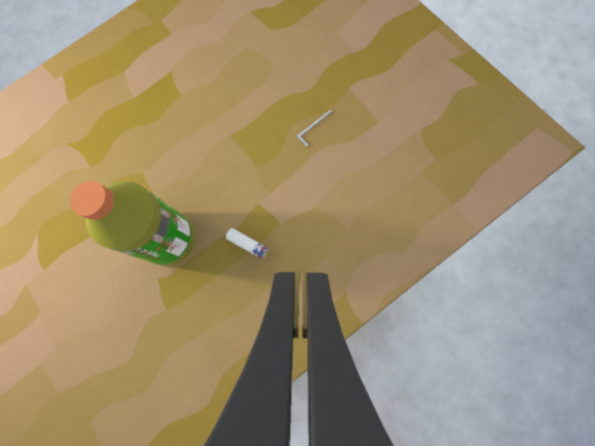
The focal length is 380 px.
the depth at the hex key at (300, 134)?
(a) 1614 millimetres
(b) 475 millimetres
(c) 876 millimetres
b
I want to know how far the battery at (247, 243) is from the camera.
(a) 435 millimetres
(b) 1906 millimetres
(c) 3988 millimetres
(d) 911 millimetres
a
Let me know the depth of the bottle at (133, 222).
(a) 341 millimetres
(b) 548 millimetres
a
The surface at (558, 388) and the surface at (232, 204): which is further from the camera?
(a) the surface at (558, 388)
(b) the surface at (232, 204)
a
How far back from the lens is the surface at (203, 254)?
(a) 452 millimetres
(b) 218 millimetres
a
how far the bottle at (133, 222) from the hex key at (300, 134)
(a) 377 millimetres
(b) 228 millimetres
b
